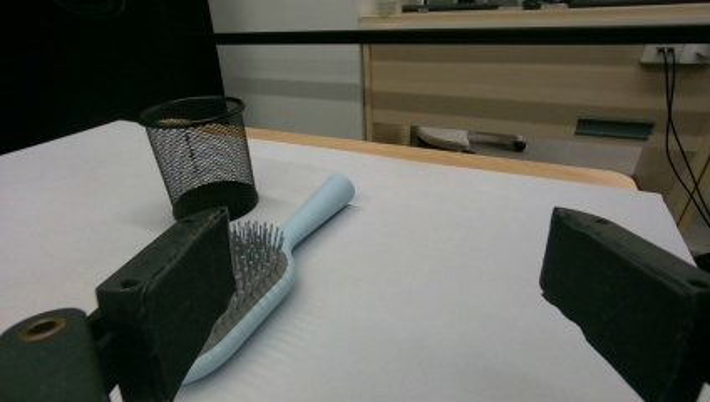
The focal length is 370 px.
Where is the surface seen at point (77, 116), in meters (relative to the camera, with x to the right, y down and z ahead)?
(-0.743, -0.226, 0.971)

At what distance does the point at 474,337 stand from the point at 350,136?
4.831 ft

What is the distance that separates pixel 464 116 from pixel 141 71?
115.1 cm

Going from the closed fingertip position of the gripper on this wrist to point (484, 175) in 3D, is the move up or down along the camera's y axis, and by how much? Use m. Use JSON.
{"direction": "up", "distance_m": 0.035}

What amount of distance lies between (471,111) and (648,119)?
558mm

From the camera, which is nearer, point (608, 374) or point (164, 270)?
point (164, 270)

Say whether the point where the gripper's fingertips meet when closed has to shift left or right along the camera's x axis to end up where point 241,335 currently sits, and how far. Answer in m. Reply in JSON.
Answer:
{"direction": "left", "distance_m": 0.072}

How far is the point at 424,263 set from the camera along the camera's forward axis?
0.272 metres

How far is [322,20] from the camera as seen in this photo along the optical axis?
1456mm

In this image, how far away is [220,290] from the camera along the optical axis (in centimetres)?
8.8

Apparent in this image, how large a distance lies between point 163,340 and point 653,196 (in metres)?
0.418

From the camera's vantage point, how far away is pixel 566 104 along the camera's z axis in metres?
1.246

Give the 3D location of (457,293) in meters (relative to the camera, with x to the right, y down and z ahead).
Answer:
(0.069, 0.062, 0.242)

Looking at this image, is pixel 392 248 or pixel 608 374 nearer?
pixel 608 374

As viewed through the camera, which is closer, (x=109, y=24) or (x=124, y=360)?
(x=124, y=360)

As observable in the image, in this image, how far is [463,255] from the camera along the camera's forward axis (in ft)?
0.909

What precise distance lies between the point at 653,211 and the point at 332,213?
0.283 m

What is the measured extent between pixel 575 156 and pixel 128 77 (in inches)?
80.74

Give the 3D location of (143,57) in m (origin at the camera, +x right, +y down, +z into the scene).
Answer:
(-0.680, -0.460, 1.164)

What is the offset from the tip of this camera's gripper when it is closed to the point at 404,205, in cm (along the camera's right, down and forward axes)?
(3.9, -0.2, 23.8)

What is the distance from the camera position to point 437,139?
2001 millimetres

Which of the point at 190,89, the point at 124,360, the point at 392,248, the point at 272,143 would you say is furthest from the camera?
the point at 190,89

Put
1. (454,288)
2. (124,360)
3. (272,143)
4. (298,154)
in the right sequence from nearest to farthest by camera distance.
(124,360), (454,288), (298,154), (272,143)

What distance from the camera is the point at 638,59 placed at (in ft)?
3.587

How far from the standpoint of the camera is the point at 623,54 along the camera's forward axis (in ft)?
3.618

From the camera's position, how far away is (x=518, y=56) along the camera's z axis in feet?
4.046

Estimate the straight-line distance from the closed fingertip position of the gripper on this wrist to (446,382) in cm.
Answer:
12.1
